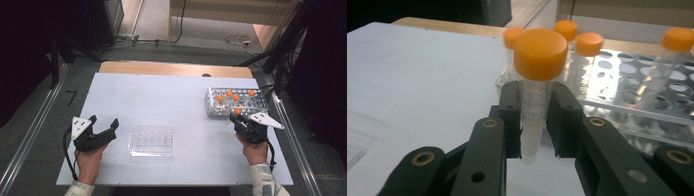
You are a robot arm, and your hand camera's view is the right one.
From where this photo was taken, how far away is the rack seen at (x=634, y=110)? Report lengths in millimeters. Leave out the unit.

159

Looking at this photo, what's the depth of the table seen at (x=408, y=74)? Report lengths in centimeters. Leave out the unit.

33.6

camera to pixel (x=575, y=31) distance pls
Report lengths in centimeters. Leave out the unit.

15.7

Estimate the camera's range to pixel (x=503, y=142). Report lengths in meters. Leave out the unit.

0.063

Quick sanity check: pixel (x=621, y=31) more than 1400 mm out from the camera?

Yes

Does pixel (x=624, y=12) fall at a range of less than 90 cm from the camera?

No

